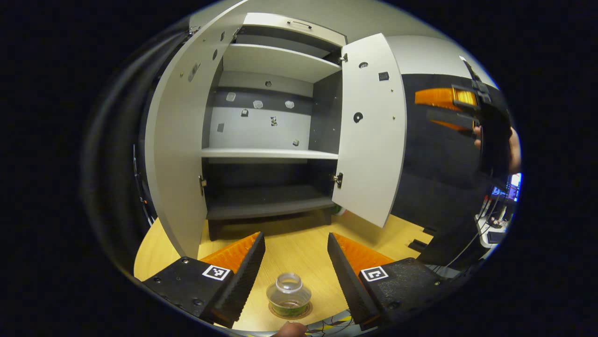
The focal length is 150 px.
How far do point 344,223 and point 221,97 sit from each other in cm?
82.0

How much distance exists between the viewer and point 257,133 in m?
0.629

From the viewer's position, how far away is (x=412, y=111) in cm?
80.3

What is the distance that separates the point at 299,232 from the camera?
1.697 feet

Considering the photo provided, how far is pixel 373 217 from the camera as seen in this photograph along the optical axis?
0.369m

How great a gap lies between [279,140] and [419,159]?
3.380ft

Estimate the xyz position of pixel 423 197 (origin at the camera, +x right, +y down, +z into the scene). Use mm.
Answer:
(1041, 250, 910)

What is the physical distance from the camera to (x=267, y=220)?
1.886 ft

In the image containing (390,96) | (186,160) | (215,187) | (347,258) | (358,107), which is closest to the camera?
(347,258)

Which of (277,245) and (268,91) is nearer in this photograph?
(277,245)

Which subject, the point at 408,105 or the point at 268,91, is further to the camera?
the point at 408,105

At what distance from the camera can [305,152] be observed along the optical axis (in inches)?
20.58

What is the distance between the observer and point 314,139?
0.690 metres

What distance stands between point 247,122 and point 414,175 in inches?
46.06

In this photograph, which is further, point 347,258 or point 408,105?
point 408,105

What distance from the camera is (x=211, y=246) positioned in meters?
0.377

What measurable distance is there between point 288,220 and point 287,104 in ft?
1.960

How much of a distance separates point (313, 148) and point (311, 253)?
1.683 feet

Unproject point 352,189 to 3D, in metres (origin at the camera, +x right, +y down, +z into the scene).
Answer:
(0.172, 0.066, 0.449)

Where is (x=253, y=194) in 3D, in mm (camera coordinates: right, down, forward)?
(-174, 101, 552)

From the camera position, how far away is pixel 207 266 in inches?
2.48

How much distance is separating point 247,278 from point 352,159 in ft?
1.484

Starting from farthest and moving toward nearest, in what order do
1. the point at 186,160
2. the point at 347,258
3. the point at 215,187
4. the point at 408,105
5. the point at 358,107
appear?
the point at 408,105 → the point at 215,187 → the point at 358,107 → the point at 186,160 → the point at 347,258
